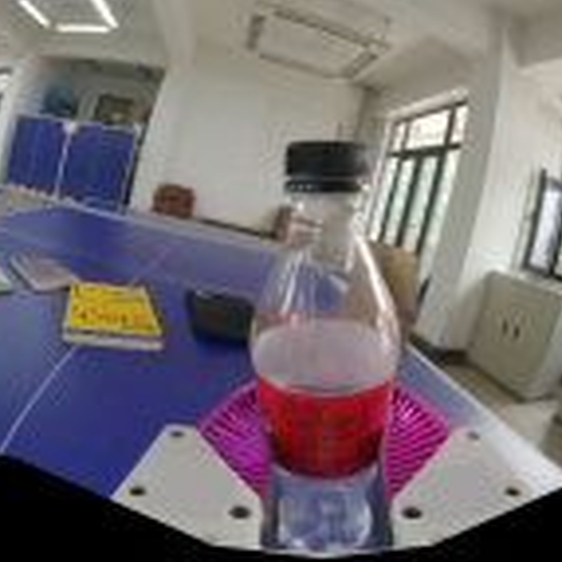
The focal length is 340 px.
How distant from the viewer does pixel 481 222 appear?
2.625 meters

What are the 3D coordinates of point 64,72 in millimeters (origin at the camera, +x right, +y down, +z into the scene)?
(-5763, -4963, 6107)

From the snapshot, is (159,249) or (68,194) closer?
(159,249)

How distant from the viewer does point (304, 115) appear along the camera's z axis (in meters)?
5.943

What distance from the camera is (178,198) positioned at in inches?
218.61

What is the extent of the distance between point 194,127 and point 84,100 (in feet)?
14.290

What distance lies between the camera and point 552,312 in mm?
2003

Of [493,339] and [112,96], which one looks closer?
[493,339]

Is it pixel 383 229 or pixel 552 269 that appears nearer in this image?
pixel 552 269

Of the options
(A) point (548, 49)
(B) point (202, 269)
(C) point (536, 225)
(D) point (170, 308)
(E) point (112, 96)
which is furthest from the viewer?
(E) point (112, 96)

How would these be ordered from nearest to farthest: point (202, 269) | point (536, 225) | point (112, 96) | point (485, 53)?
1. point (202, 269)
2. point (485, 53)
3. point (536, 225)
4. point (112, 96)

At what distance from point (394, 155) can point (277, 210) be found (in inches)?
94.02

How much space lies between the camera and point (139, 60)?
5.191 m

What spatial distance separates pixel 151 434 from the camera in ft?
1.195

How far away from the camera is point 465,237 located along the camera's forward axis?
2.721 meters

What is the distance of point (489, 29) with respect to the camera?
7.352 ft

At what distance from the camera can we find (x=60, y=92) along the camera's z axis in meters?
6.061

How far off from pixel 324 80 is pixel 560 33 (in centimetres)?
478.7

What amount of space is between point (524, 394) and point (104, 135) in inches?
274.24

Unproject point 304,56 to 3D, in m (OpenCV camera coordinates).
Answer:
(0.313, -3.891, 5.089)

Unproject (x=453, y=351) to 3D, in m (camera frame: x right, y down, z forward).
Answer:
(1.616, 0.710, 2.936)

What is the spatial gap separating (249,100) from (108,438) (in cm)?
643.4

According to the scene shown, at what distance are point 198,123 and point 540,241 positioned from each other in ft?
18.893
